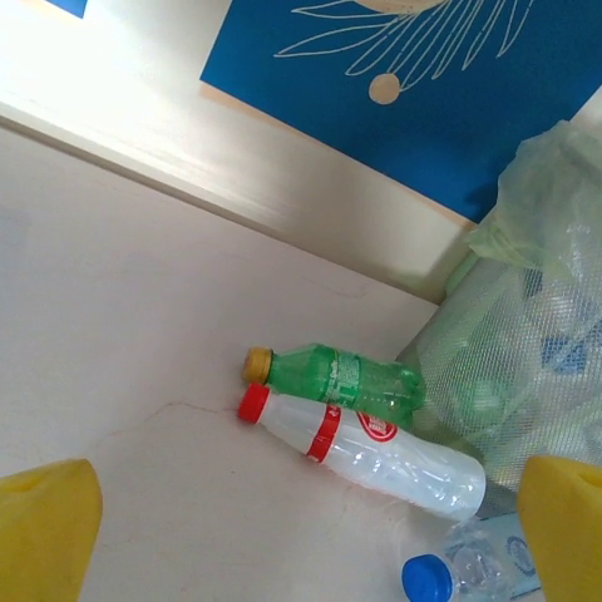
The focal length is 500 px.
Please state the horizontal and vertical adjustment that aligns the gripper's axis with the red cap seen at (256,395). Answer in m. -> 0.037 to the left and 0.159 down
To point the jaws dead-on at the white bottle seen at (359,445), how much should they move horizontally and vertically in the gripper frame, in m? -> 0.042 to the right and 0.190 down
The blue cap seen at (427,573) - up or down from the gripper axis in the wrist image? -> down
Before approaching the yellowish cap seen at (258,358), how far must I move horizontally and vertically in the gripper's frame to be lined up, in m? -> 0.038 to the left and 0.150 down
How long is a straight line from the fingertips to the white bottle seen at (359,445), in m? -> 0.295
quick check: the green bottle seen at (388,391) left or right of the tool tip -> right
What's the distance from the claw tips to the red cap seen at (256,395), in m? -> 0.292
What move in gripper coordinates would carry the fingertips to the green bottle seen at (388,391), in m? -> 0.073 to the right, 0.187 down and 0.286 forward
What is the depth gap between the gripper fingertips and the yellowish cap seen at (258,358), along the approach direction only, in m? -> 0.282
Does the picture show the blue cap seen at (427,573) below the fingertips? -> yes
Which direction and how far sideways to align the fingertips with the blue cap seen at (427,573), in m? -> 0.082 to the right
